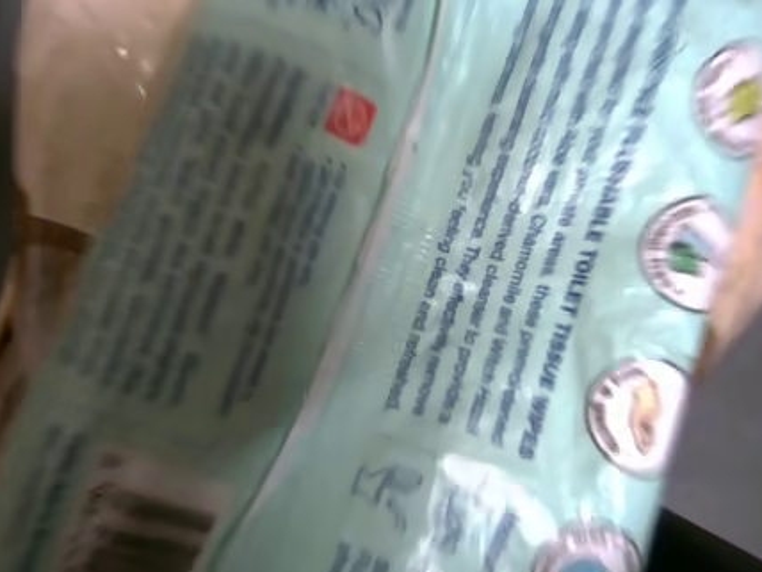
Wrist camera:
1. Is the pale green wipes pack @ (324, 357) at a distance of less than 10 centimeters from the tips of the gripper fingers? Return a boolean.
True
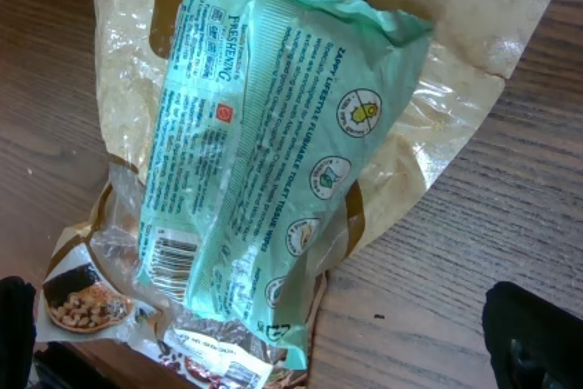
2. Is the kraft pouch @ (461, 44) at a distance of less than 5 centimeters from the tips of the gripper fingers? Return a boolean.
False
